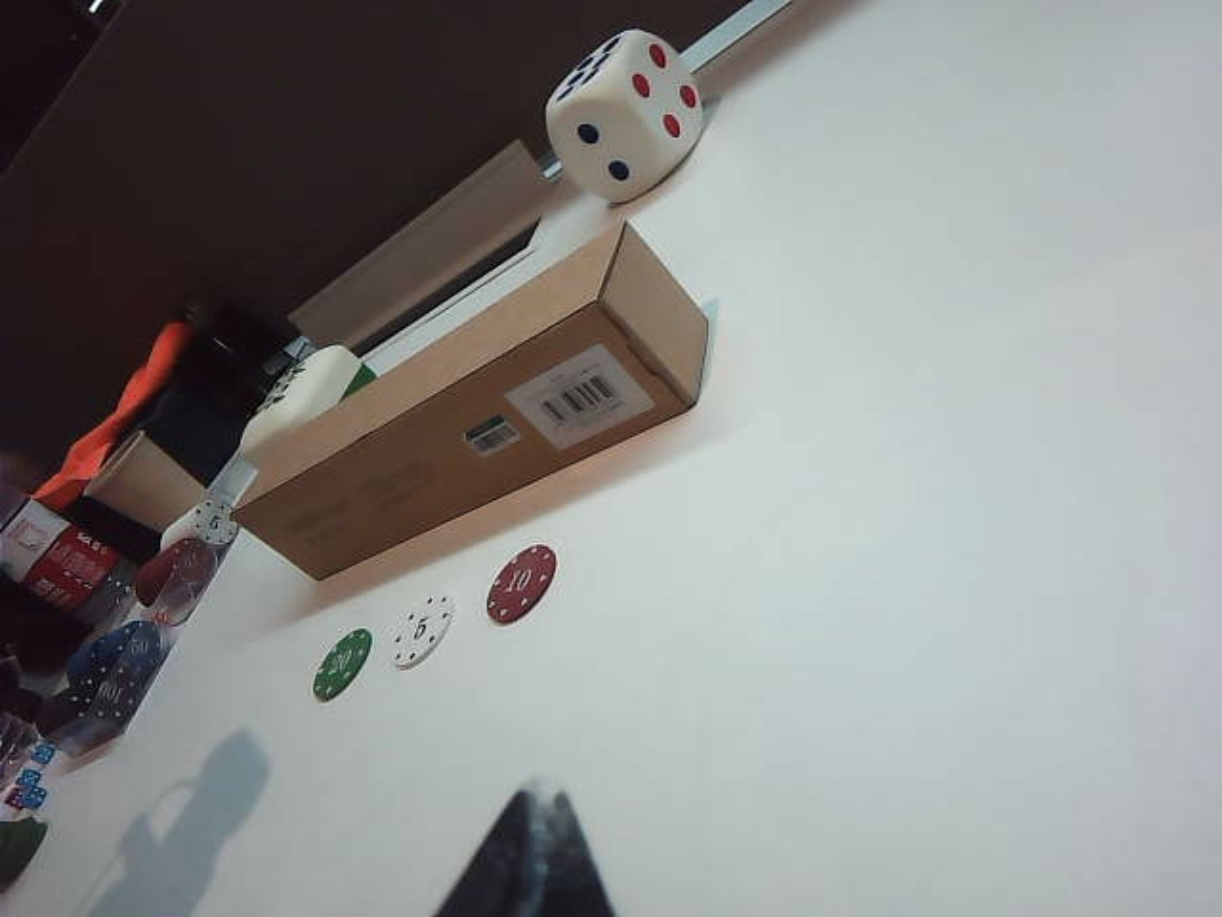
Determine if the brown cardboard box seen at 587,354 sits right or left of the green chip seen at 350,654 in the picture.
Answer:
Right.
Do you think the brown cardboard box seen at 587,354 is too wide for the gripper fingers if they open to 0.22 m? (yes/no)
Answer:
No.
